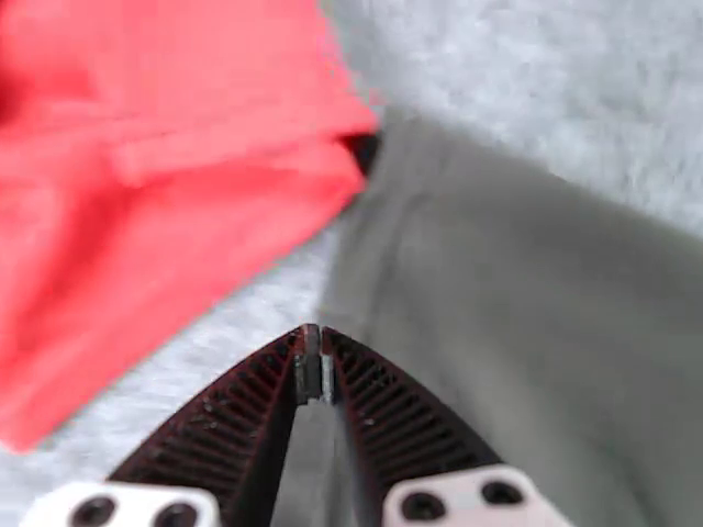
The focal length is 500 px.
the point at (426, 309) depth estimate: 16 cm
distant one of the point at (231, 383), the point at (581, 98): The point at (581, 98)
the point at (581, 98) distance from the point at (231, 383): 13 cm
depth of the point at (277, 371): 11 cm
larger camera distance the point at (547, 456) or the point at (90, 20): The point at (547, 456)
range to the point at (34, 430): 16 cm
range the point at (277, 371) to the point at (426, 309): 7 cm
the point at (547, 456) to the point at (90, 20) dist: 19 cm
